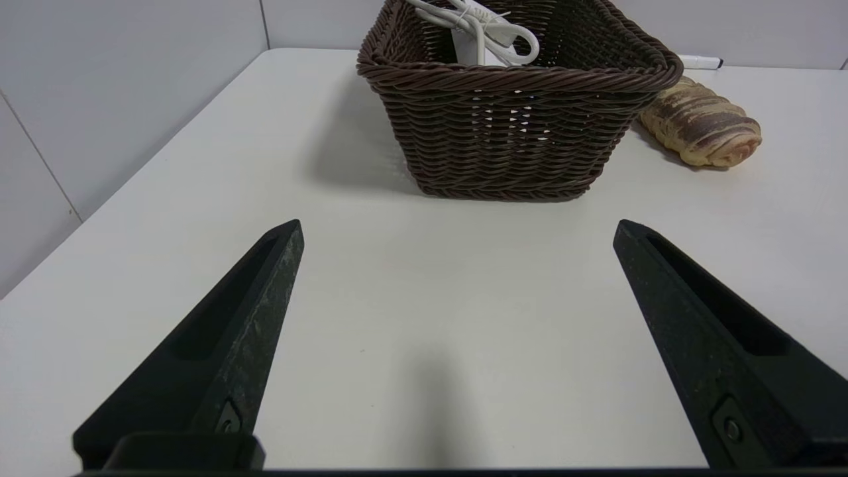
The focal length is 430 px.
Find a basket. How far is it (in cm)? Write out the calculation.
Pixel: (517, 125)
Opposite edges: (381, 101), (653, 101)
Size in the image = 653 - 381 = 272 px
True size ≈ 16.5 cm
Distance from the camera = focal length * true size / size in the image = 430 * 16.5 / 272 = 26.1 cm
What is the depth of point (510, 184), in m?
0.319
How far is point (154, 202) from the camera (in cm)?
33.4
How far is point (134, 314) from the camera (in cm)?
25.6
